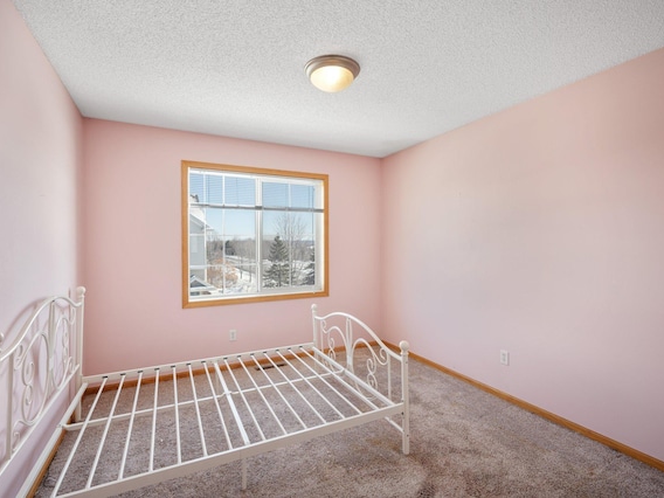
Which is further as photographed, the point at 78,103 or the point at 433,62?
the point at 78,103

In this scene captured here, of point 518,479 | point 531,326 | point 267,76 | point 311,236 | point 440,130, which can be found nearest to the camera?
point 518,479

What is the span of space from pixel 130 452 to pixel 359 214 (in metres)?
3.10

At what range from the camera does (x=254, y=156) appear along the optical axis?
11.4 ft

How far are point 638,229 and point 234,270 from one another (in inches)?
129

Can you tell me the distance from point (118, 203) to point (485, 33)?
121 inches

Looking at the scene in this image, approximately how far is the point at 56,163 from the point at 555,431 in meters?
3.75

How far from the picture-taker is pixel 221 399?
2.73m

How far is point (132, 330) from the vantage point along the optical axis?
3007 millimetres

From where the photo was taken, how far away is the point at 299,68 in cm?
206

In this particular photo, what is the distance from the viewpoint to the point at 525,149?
2.57 metres

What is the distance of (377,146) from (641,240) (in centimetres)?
247

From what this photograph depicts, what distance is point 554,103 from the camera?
2368mm

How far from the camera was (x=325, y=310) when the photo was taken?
12.7ft

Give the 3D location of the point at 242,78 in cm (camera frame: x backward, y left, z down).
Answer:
(-219, 59, -113)

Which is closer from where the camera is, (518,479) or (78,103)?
(518,479)

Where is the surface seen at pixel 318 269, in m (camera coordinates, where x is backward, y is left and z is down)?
(-3.95, 0.16, 0.25)

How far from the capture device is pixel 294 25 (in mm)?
1665

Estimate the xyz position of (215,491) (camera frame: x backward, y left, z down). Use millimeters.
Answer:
(-1724, 608, 1270)

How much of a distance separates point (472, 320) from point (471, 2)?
2436mm

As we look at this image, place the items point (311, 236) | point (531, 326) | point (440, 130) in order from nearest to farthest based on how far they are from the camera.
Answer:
1. point (531, 326)
2. point (440, 130)
3. point (311, 236)

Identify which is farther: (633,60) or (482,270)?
(482,270)

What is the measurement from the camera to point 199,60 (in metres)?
1.96
